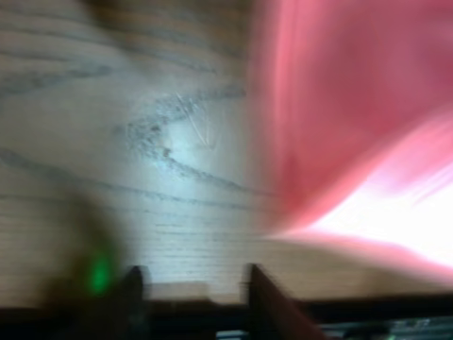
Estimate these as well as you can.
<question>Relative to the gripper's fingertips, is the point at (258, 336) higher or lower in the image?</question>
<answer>lower</answer>
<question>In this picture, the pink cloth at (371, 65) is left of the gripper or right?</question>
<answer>right</answer>
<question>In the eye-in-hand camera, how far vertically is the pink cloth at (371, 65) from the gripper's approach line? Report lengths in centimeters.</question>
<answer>up by 5.3 cm</answer>
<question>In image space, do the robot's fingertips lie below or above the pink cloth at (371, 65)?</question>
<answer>below</answer>
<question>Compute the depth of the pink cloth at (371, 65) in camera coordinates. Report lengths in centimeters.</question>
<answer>14.6 cm</answer>
